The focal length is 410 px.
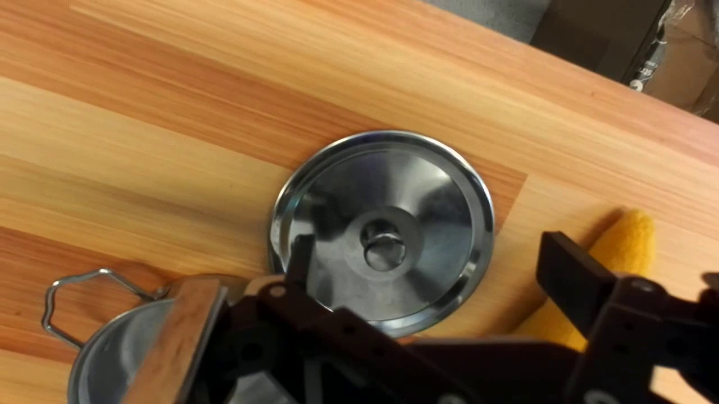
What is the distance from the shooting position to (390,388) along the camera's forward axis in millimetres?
72

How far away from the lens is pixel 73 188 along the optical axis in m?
0.164

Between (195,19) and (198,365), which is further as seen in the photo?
(195,19)

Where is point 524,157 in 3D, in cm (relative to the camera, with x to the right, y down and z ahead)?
(6.9, -1.9, 17.4)

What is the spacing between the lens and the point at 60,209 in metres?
0.166

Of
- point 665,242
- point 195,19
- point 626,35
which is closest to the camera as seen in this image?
point 195,19

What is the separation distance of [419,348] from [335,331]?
0.064ft

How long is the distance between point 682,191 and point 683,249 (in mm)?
30

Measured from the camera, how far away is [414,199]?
0.175 meters

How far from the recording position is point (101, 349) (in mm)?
167

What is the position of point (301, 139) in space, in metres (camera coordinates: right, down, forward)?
(-0.023, -0.025, 0.165)

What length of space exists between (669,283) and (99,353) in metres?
0.258

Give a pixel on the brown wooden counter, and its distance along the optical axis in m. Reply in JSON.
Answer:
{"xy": [140, 128], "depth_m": 0.159}

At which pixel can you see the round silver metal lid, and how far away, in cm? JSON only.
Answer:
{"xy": [401, 202], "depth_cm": 17.5}

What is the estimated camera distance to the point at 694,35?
76.0 centimetres

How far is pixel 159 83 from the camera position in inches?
6.08

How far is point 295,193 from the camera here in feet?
0.559

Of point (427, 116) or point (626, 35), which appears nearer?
point (427, 116)

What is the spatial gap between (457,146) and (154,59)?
4.77 inches
